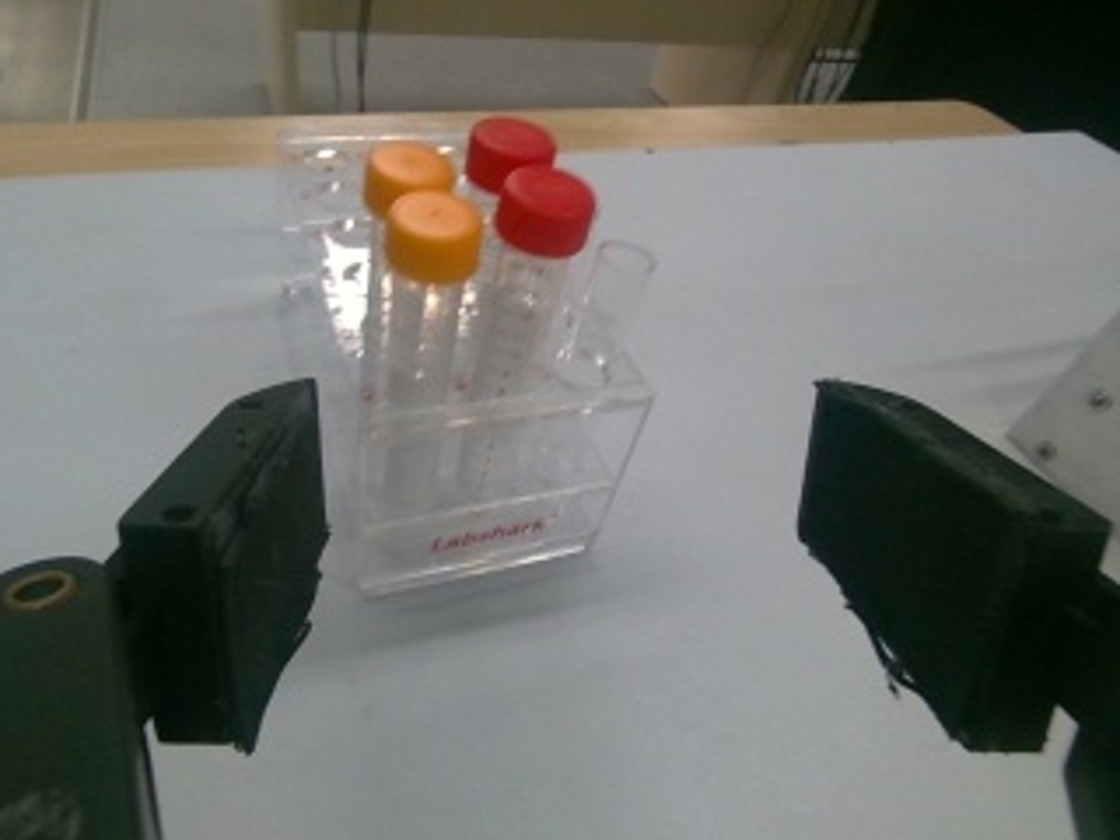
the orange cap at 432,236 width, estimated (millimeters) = 20
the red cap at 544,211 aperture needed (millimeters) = 19
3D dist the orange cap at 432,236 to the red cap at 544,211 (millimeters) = 24
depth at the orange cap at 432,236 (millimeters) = 155
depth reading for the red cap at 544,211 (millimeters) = 158
